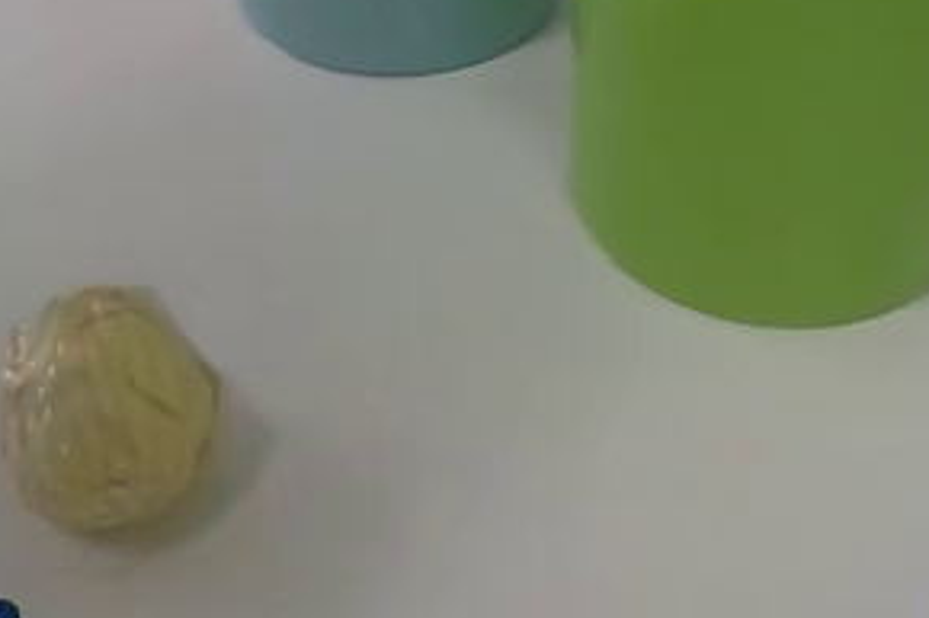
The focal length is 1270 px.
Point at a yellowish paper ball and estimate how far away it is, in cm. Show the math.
Pixel: (94, 405)
Edges: (110, 289), (110, 529)
Size in the image = 529 - 289 = 240 px
Actual size: about 6.9 cm
Distance from the camera = focal length * actual size / size in the image = 1270 * 6.9 / 240 = 36.5 cm
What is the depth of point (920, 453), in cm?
40.3
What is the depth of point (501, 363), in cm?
42.7
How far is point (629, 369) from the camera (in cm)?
42.6
